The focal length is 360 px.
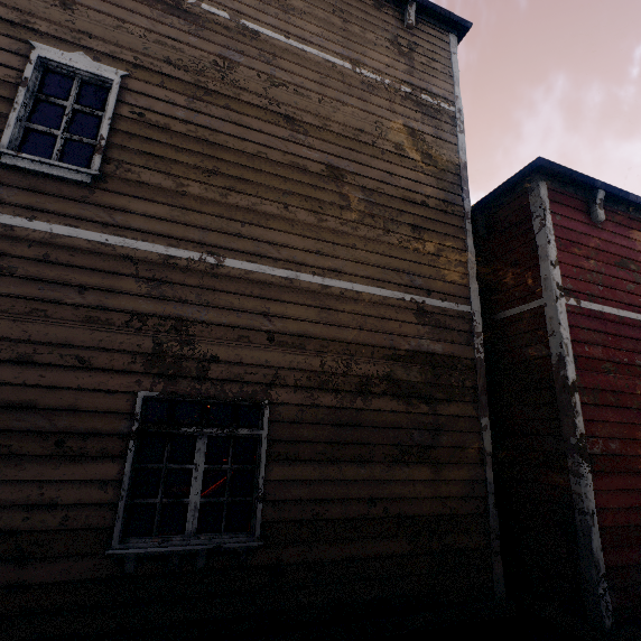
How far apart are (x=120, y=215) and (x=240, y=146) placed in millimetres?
1905

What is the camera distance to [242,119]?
16.9 feet

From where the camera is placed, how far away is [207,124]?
4.90 metres

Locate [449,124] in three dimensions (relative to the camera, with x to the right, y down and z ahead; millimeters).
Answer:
(2400, -3629, 6845)

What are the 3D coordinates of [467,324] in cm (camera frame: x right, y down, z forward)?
(231, 7, 570)

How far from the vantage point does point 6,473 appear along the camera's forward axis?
3.15 meters

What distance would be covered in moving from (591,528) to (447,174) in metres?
5.59

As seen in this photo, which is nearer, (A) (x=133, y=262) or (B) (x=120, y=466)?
(B) (x=120, y=466)

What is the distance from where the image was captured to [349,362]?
4.73 metres

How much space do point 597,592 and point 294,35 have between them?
8.74m

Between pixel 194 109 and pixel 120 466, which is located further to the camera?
pixel 194 109

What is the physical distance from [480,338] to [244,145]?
4533 mm

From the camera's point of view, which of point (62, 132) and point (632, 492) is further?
point (632, 492)

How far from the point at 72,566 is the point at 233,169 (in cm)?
473

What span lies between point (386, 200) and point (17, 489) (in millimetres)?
5737

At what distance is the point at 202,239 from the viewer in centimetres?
444

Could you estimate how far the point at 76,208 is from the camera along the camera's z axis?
3.99 m

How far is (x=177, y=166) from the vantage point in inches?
180

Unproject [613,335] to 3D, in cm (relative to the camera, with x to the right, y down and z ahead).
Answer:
(440, 23, 550)

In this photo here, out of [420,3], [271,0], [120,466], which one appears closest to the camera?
[120,466]

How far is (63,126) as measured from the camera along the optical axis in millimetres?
4226

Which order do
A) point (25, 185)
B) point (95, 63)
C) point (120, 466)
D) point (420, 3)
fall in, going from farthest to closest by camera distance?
point (420, 3), point (95, 63), point (25, 185), point (120, 466)

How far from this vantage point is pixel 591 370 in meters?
5.11
